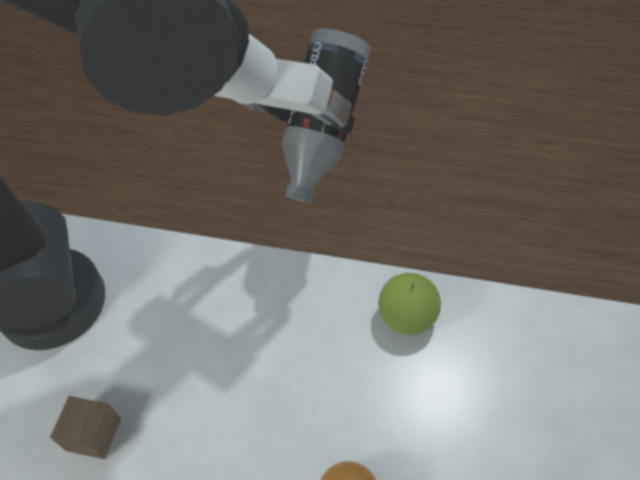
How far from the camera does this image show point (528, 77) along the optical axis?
198.2 cm

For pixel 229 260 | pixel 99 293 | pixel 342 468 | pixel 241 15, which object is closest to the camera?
pixel 241 15

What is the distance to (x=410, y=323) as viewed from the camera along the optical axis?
0.73 meters

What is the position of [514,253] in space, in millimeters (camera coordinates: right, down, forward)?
(494, 34, 1599)

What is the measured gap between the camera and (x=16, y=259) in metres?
0.67

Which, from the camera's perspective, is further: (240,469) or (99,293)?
(99,293)

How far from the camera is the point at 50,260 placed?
703 millimetres

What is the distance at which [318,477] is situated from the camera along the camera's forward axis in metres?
0.68

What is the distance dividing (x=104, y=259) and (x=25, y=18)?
1.77 m

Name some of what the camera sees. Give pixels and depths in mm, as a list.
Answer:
- bottle (311, 134): 671 mm

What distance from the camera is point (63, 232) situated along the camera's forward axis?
0.75m

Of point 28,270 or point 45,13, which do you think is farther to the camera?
point 28,270

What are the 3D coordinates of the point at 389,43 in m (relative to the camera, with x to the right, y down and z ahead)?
(0.232, -0.655, 2.098)

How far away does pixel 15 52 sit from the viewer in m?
2.12

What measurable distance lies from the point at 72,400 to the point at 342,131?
41.4 centimetres

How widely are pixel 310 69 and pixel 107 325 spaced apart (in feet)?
1.44

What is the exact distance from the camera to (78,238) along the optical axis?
87.3 cm

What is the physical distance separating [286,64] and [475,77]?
1.56 m
